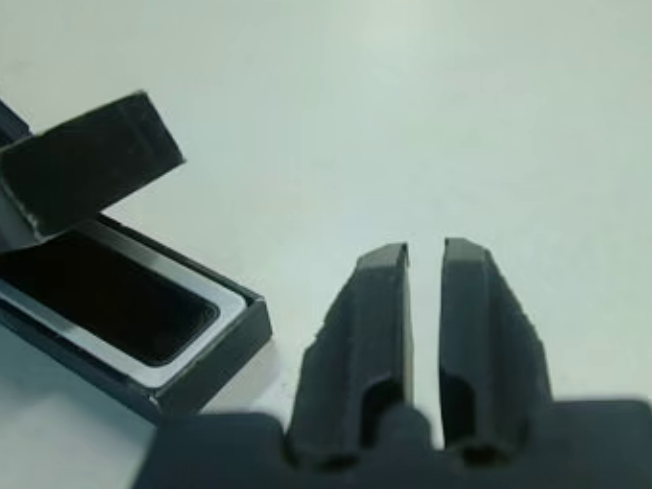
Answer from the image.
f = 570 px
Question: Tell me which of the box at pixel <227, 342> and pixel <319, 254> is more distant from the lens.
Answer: Pixel <319, 254>.

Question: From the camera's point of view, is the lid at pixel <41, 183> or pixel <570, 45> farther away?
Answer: Pixel <570, 45>.

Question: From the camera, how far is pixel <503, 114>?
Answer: Approx. 0.339m.

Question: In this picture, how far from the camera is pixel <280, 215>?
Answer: Approx. 0.277m.

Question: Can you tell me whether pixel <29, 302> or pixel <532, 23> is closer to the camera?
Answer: Pixel <29, 302>.

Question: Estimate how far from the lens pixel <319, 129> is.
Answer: Approx. 0.332m.

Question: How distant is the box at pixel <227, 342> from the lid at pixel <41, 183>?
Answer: Approx. 0.072m.

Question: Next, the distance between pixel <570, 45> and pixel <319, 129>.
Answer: Approx. 0.214m.

